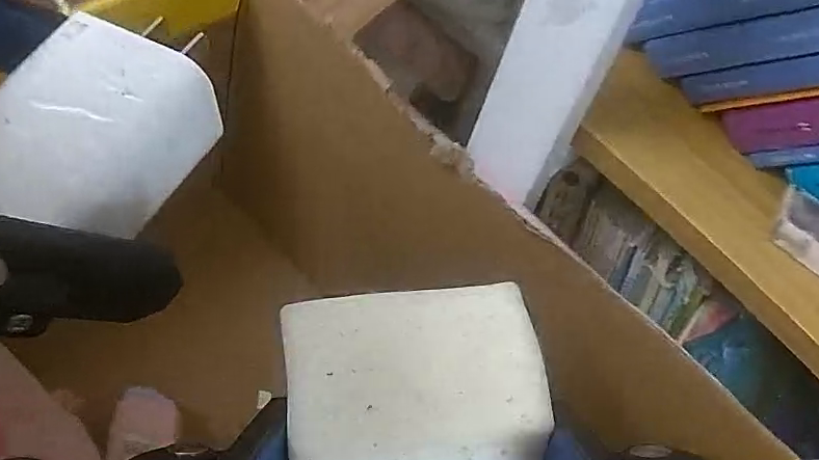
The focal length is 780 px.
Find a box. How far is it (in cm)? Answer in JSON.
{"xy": [326, 190], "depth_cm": 26.3}
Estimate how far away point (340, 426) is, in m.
0.13
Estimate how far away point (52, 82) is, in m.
0.15
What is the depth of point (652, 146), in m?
0.35
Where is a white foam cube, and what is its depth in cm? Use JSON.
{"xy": [419, 396], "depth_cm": 13.3}
